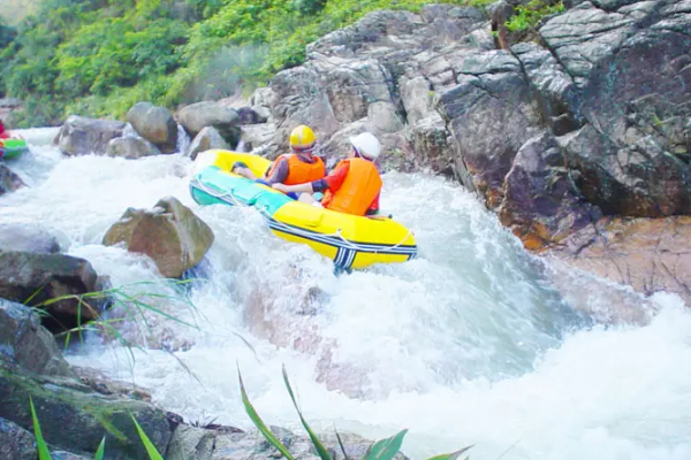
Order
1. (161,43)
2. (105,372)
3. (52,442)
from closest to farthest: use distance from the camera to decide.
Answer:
(52,442) → (105,372) → (161,43)

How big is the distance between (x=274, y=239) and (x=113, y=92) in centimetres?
1229

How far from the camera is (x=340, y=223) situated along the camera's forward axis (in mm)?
5535

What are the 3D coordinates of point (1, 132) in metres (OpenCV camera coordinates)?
(-5.63, -1.59, 10.34)

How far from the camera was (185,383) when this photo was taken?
12.4 feet

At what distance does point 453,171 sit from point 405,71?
7.37 feet

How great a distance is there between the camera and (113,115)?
49.9ft

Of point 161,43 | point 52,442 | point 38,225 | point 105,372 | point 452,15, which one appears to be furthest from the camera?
point 161,43

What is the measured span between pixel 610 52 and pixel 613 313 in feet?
8.32

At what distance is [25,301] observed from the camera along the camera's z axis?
3.44 metres

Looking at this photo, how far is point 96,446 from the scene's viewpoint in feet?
6.24

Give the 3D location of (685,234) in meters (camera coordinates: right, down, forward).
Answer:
(3.07, 0.04, 5.70)

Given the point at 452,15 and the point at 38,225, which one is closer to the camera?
the point at 38,225

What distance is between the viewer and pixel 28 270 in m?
3.88

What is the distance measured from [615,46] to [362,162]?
2.73 m

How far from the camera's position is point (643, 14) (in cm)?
610

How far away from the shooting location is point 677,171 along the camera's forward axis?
5.79m

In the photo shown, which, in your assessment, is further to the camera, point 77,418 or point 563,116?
point 563,116

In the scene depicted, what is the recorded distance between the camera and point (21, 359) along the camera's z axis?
2.19 metres

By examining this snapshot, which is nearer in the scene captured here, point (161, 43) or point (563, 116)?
point (563, 116)

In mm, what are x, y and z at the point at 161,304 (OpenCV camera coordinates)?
(-1434, 580, 4930)

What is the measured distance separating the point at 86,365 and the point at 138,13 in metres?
16.6

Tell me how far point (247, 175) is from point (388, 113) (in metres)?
2.88
